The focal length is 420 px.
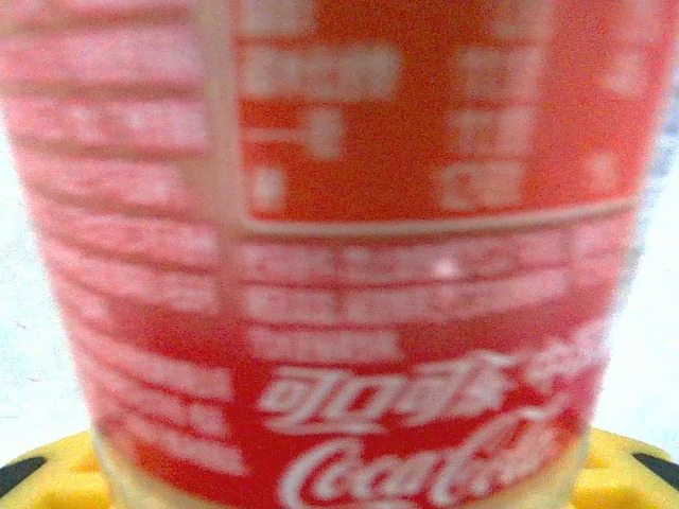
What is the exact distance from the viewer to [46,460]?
2.43 inches

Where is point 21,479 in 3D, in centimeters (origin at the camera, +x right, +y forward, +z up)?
(-4.3, 5.7, -3.1)

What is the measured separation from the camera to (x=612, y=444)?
66mm

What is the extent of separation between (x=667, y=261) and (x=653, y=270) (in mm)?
23

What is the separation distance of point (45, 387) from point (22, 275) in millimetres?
38

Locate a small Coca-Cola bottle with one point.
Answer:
(340, 265)

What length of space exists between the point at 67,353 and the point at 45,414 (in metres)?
0.021

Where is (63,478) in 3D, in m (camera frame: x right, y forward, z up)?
(-0.038, 0.058, -0.031)

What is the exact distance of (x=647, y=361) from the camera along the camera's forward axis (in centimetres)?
32.2

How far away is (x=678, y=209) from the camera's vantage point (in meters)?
0.327

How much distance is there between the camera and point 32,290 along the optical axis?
0.134 m

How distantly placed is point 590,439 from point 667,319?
1.139ft

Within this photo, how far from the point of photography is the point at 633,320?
30.9 cm

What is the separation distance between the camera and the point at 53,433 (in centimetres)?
13.9

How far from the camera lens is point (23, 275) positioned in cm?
13.3
